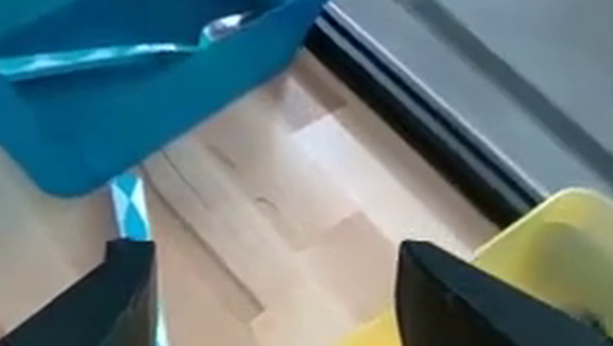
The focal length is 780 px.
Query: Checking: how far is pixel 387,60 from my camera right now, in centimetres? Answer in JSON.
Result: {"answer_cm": 43}
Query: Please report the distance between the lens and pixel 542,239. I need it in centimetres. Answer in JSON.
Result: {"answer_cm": 34}
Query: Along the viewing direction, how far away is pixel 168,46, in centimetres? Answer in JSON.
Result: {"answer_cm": 41}
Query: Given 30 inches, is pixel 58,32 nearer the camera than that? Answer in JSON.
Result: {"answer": true}
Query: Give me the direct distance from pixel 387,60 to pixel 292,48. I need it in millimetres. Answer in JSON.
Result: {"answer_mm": 53}
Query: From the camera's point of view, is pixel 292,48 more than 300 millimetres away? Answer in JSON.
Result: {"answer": true}
